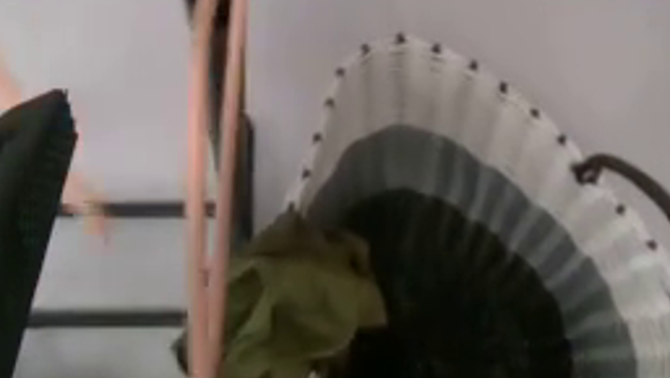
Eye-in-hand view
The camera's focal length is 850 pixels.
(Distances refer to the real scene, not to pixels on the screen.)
the point at x=116, y=191 to the point at x=48, y=48 straight line ... 23 centimetres
the point at x=170, y=63 z-depth ... 119 centimetres
the point at x=116, y=191 camera distance ... 114 centimetres
measured depth of the point at x=645, y=19 ... 128 centimetres
